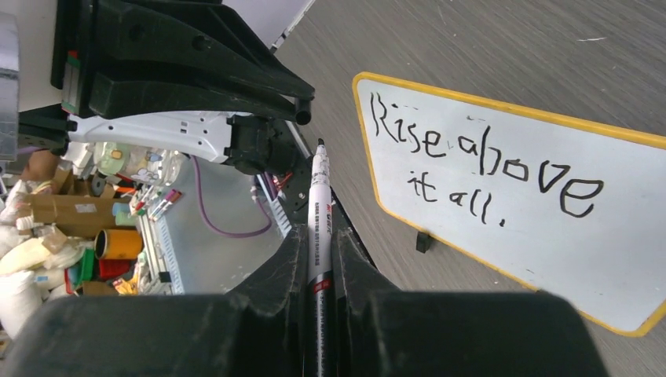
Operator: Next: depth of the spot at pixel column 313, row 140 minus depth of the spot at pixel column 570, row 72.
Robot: approx. 23.0 centimeters
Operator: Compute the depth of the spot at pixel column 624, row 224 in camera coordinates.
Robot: approx. 23.9 centimeters
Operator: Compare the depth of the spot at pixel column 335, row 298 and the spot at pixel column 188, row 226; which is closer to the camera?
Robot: the spot at pixel column 335, row 298
